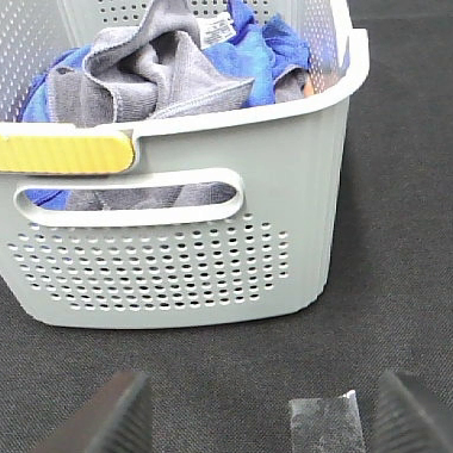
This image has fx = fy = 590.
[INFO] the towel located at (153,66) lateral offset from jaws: left: 2.8 inches
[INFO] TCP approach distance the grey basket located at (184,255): 9.2 inches
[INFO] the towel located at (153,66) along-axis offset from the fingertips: 12.7 inches
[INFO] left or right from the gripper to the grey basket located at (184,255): left
